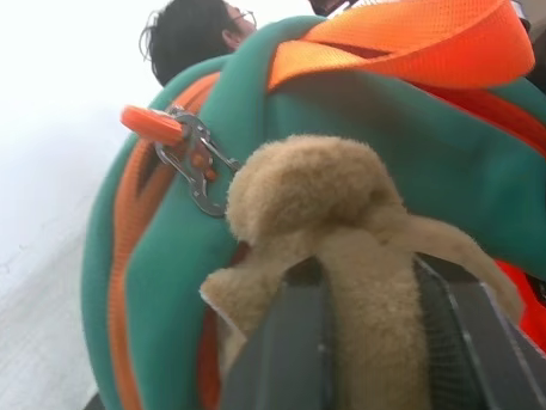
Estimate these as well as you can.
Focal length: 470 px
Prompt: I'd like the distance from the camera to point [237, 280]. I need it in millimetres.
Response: Approximately 100 mm

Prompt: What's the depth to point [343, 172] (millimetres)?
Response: Approximately 100 mm

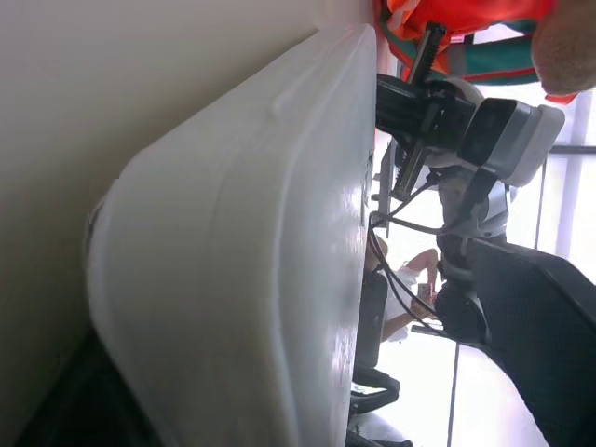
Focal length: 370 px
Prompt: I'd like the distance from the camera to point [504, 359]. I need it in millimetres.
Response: Approximately 82 mm

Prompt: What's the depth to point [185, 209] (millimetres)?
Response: Approximately 56 mm

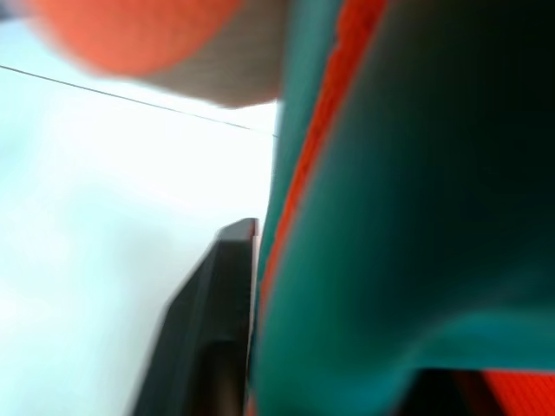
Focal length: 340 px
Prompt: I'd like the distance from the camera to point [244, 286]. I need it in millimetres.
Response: Approximately 69 mm

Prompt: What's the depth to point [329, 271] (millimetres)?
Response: Approximately 61 mm

